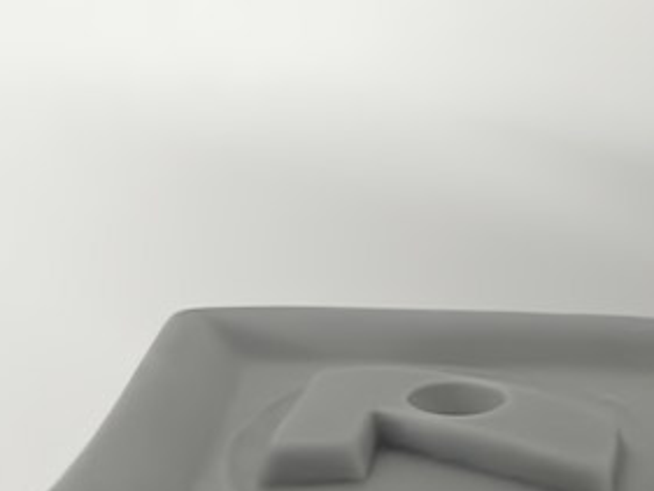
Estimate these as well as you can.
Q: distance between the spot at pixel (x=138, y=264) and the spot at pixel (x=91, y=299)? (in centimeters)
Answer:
1.1 centimeters
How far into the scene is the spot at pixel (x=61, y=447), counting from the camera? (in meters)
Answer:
0.235 meters
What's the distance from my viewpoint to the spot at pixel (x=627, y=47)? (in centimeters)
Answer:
20.4 centimeters
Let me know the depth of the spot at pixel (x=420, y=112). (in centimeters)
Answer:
21.1 centimeters
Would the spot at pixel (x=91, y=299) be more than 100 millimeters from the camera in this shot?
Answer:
Yes
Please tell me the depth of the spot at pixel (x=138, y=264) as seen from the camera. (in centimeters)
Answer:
22.5 centimeters
